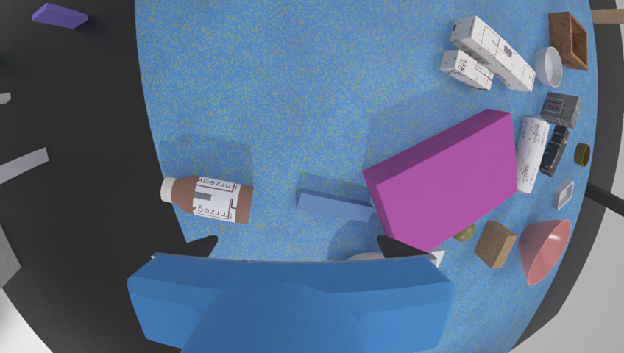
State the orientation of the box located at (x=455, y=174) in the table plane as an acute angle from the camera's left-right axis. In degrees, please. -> 24
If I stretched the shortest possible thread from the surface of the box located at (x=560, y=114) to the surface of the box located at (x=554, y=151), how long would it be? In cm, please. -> 5
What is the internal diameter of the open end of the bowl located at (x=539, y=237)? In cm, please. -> 17
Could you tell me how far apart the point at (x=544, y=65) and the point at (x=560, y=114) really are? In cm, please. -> 9
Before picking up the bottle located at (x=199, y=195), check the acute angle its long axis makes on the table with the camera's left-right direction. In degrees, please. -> 14
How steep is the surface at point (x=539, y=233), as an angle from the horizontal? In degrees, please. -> 62
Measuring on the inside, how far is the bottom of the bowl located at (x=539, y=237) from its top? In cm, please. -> 8
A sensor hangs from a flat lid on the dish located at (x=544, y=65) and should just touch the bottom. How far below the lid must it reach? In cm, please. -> 2
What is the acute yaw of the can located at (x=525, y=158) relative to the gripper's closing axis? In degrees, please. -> 79
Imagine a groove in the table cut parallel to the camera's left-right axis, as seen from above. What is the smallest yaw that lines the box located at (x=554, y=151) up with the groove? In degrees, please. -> 58
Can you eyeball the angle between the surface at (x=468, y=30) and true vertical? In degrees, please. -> 0
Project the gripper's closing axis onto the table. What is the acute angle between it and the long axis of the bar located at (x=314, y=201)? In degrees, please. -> 17
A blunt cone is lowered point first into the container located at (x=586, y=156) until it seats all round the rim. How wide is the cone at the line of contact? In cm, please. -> 5
